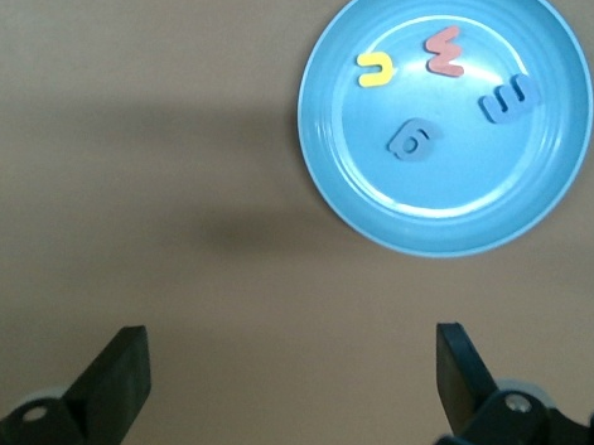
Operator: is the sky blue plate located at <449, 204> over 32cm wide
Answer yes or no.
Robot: No.
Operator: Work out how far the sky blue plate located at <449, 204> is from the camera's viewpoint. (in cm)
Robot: 35.4
